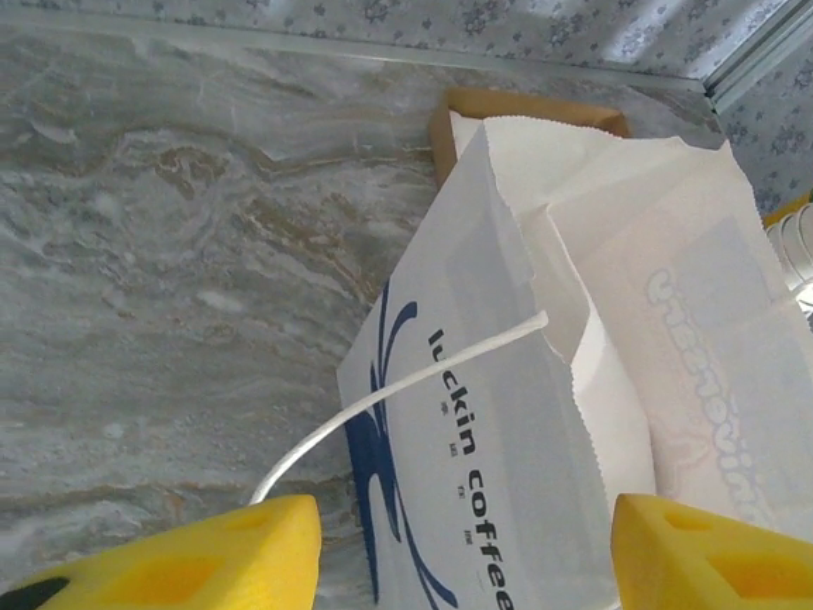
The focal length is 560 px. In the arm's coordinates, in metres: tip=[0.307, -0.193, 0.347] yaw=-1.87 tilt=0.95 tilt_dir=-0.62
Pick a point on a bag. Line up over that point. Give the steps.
Bag: at (493, 469)
Where the gripper would land: (267, 564)
Gap right in the picture: about 0.052 m
Gap up in the picture: about 0.028 m
Picture right, in the arm's axes = (cos(yaw), sin(yaw)) = (cos(-1.87), sin(-1.87)) = (-0.295, -0.956)
Picture up, in the arm's axes = (-sin(yaw), cos(yaw)) = (0.956, -0.295)
Move = gap right * picture right + gap up * picture up = 0.052 * (-0.295, -0.956) + 0.028 * (0.956, -0.295) = (0.011, -0.058) m
Goal = tip + move = (0.307, -0.193) + (0.011, -0.058) = (0.318, -0.251) m
Distance to move = sqrt(0.011^2 + (-0.058)^2) = 0.059 m
Already lined up (within 0.02 m)? 0.059 >= 0.02, so no
